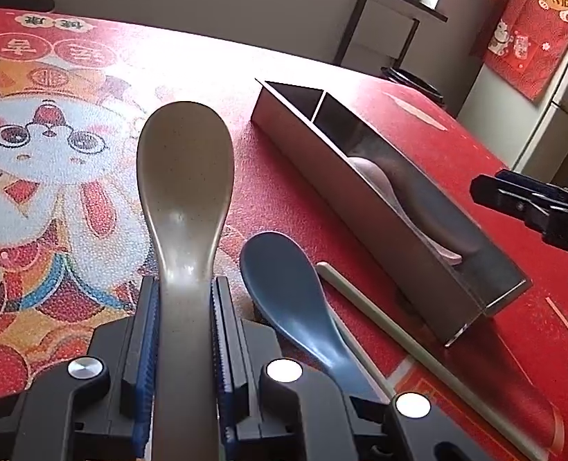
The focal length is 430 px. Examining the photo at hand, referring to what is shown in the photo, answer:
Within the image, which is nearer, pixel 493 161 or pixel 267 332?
pixel 267 332

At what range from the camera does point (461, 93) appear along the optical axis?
2.055 metres

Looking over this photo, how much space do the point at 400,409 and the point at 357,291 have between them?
179 millimetres

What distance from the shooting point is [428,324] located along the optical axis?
0.870 feet

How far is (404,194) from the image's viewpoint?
1.212ft

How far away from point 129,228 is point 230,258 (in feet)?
0.192

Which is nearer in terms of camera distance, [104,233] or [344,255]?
[104,233]

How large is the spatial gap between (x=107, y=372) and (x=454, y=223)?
1.025ft

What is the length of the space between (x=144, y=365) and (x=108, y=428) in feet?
0.060

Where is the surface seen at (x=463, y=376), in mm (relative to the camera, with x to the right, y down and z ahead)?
(117, 92, 243)

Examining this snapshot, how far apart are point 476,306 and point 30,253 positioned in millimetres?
244

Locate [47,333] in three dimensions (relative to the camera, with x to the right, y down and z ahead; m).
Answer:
(-0.095, 0.046, 0.154)

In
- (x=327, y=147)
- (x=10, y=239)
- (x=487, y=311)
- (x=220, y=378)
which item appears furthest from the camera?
(x=327, y=147)

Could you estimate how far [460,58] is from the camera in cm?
190.1

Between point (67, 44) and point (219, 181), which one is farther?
point (67, 44)

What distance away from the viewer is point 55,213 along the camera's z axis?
0.205 meters

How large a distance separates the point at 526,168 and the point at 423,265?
1804 mm

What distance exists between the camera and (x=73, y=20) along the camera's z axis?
442mm

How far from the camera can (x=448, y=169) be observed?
20.95 inches

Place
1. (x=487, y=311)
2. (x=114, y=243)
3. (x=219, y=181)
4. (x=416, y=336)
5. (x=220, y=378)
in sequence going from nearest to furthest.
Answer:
(x=220, y=378), (x=219, y=181), (x=114, y=243), (x=487, y=311), (x=416, y=336)

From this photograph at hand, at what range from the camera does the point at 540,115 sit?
1.603 metres

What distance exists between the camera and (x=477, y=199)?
0.257 meters

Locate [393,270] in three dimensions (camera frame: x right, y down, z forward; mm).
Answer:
(75, 28, 286)
